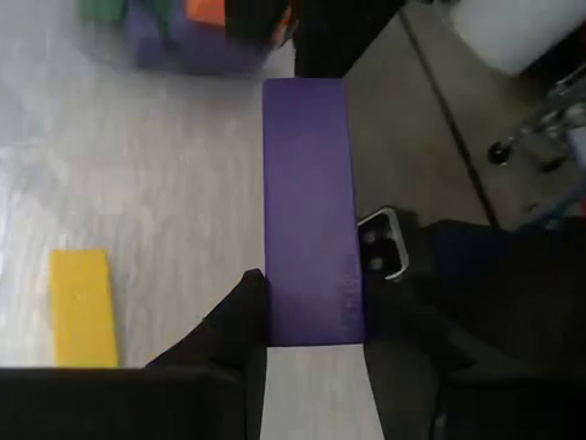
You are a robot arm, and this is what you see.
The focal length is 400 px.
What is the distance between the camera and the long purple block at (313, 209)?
10.8cm
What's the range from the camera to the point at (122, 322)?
19.1cm
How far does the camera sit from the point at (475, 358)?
6.3cm
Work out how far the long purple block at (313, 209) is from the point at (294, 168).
1.3cm
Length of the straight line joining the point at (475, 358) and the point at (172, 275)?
18.0cm
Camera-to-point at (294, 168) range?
11.1cm
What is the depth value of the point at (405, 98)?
207.1cm
